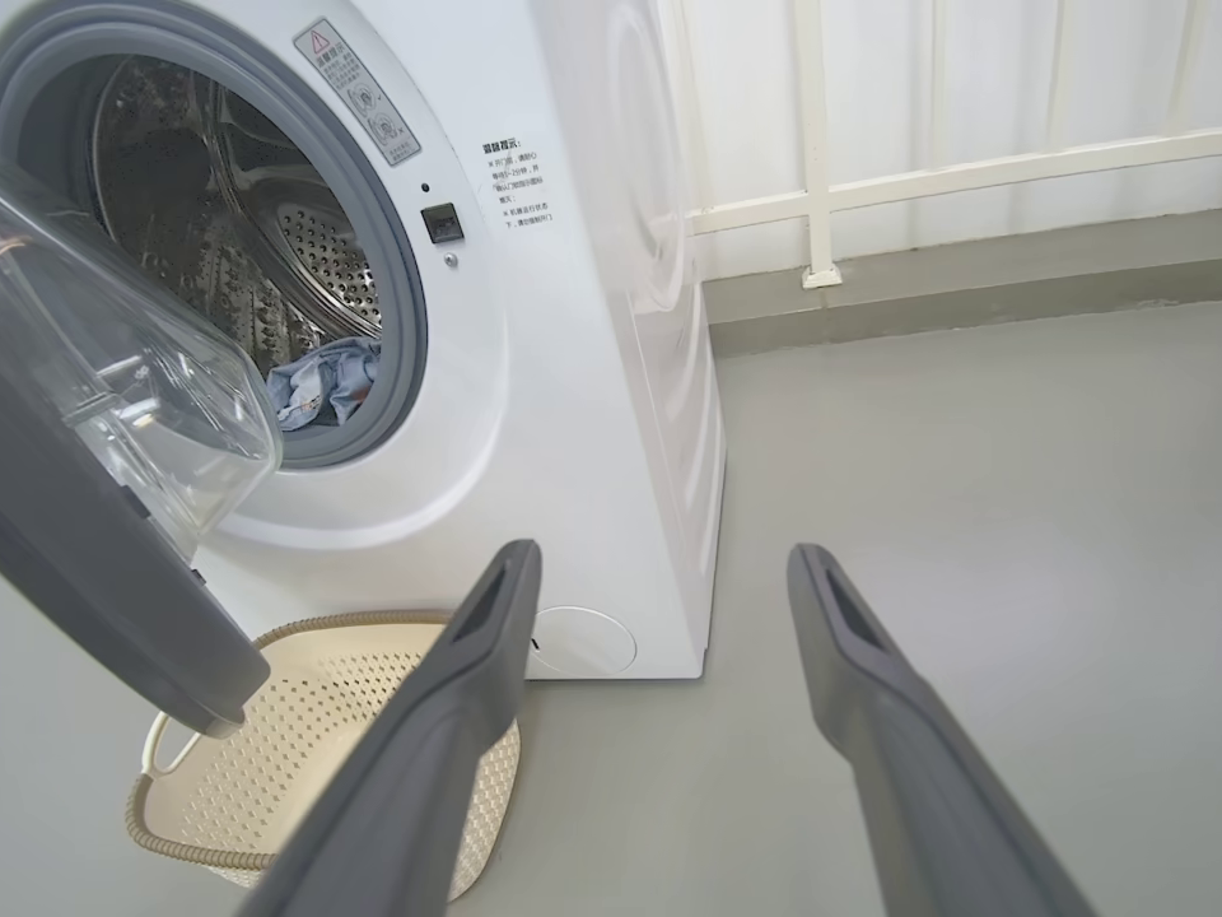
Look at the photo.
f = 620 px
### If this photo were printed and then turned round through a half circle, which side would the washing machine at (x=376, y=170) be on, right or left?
Right

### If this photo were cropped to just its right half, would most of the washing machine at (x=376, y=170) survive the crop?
No

